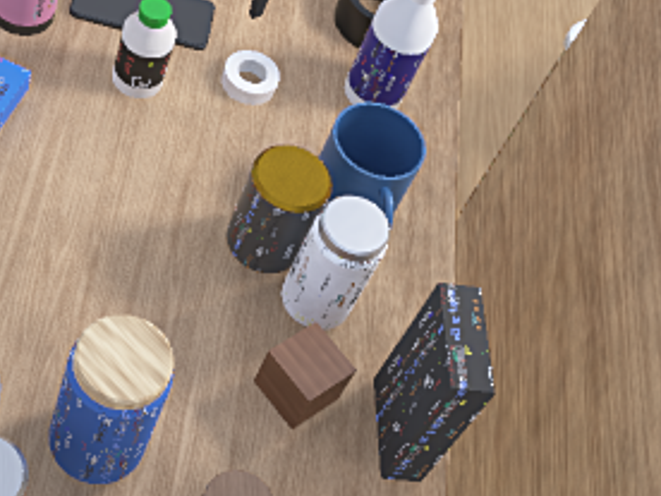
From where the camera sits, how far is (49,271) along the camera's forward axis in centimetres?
115.1

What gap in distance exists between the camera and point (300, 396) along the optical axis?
3.612 feet

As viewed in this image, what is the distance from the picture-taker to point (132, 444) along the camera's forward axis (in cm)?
100.5

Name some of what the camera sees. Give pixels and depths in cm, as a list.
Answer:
- jar [336, 262]: 110.8 cm
- cube [305, 374]: 110.6 cm
- box [432, 382]: 104.2 cm

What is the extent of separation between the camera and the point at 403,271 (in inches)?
49.82

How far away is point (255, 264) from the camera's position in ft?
3.948
